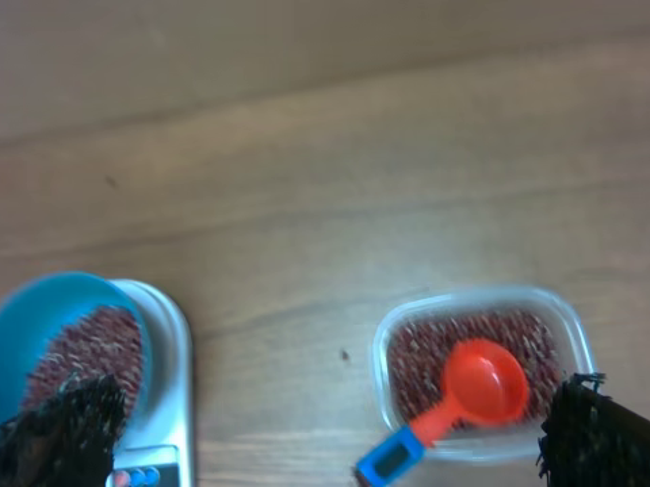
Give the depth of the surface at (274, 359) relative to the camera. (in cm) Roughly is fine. Roughly 43 cm from the viewpoint.
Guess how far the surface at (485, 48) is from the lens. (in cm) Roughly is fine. Depth: 47 cm.
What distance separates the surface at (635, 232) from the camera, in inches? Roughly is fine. Roughly 16 in from the viewpoint.
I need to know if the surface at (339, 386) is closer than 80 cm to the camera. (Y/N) Y
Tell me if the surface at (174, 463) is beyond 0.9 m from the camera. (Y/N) N
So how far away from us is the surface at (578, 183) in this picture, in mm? Maybe 421 mm.
